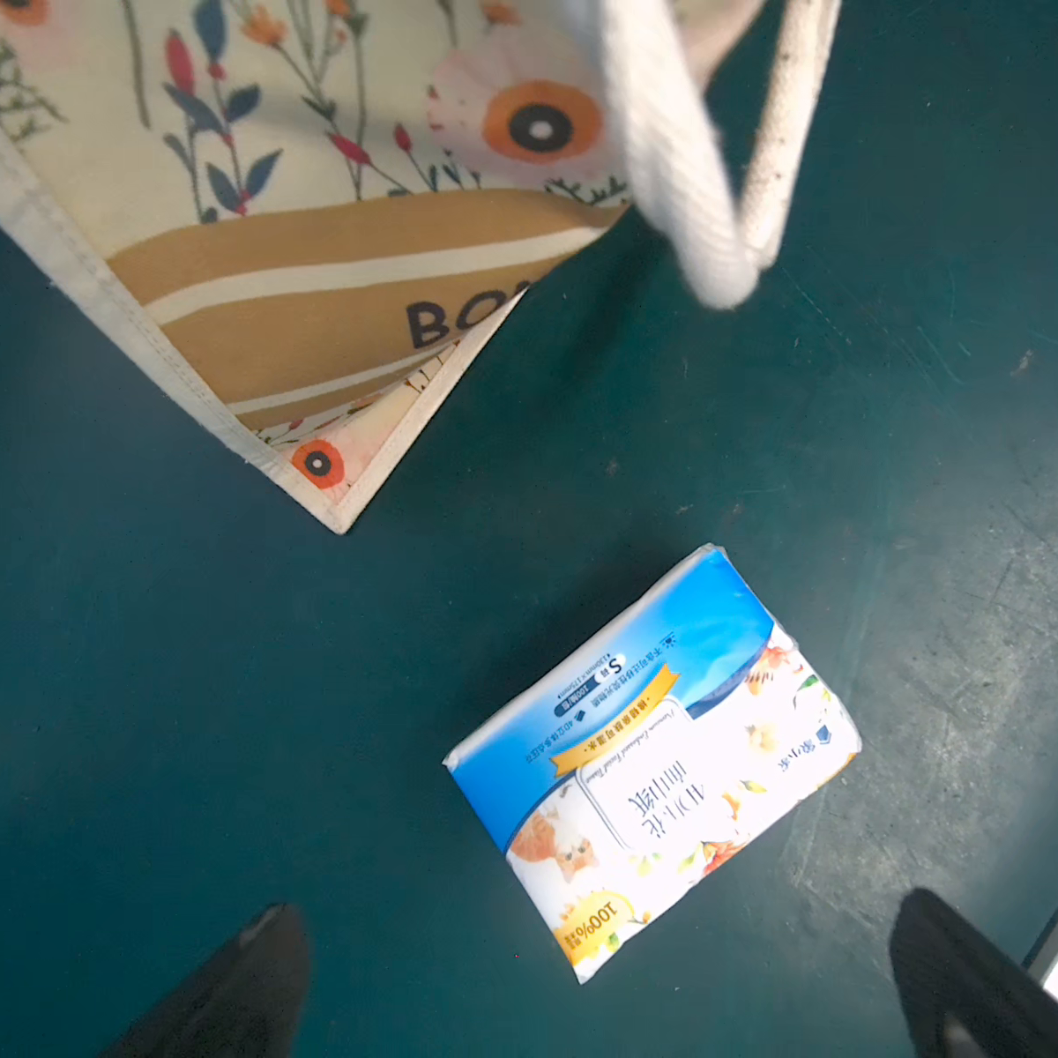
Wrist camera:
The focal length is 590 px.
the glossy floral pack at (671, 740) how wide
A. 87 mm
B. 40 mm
A.
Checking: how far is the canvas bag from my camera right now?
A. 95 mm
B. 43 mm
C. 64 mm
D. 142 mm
D.
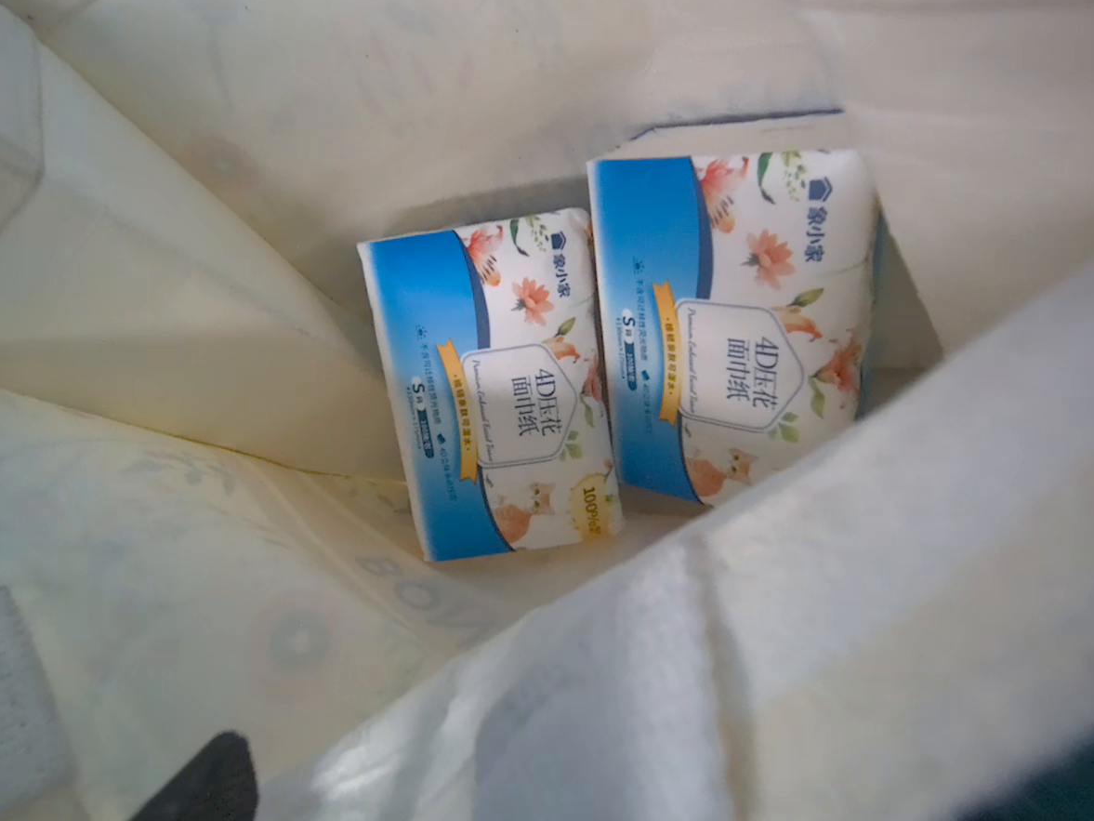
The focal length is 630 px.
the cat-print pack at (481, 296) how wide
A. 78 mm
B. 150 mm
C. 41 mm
A.
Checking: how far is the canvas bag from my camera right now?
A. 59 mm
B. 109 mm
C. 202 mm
C.
